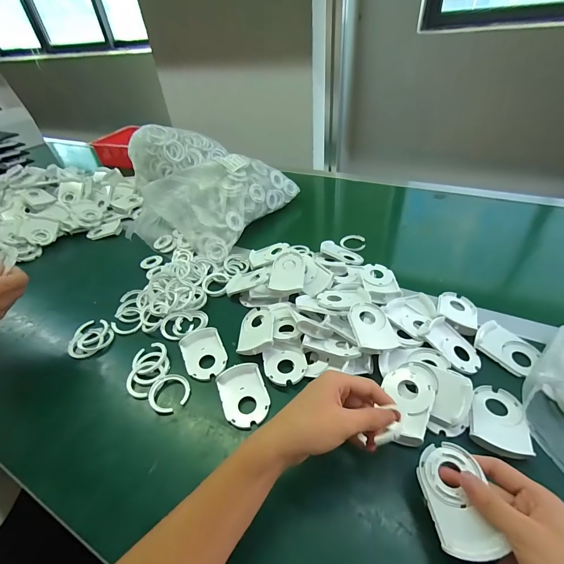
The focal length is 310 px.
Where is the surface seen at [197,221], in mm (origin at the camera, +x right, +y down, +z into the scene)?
(-179, -127, 654)

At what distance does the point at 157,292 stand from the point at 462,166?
214.6cm

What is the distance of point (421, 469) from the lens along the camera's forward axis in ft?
0.968

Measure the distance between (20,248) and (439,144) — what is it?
2.213 meters

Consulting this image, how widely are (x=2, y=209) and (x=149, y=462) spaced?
2.717 ft

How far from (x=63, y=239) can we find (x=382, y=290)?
0.764m

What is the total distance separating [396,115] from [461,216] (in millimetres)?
869

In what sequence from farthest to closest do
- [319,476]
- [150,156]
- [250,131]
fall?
[250,131] → [150,156] → [319,476]

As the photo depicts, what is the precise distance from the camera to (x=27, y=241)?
71.7 centimetres

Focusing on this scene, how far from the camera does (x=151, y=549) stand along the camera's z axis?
23.8cm

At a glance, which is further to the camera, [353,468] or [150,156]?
[150,156]

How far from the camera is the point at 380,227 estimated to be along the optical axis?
7.178 feet

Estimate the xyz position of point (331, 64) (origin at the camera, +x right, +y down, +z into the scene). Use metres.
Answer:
(0.126, -0.551, 0.787)

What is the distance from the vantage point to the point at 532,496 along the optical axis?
0.262m

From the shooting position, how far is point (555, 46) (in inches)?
56.20

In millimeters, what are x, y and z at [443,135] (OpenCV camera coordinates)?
(1012, -922, 1951)

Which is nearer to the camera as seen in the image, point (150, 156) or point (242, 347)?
point (242, 347)

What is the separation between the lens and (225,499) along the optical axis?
0.256 meters

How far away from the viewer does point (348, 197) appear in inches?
80.62

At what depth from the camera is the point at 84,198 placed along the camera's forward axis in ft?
2.782

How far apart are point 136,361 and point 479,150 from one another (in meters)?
2.221

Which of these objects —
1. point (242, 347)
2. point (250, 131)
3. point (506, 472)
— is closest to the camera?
point (506, 472)

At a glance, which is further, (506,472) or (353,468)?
(353,468)
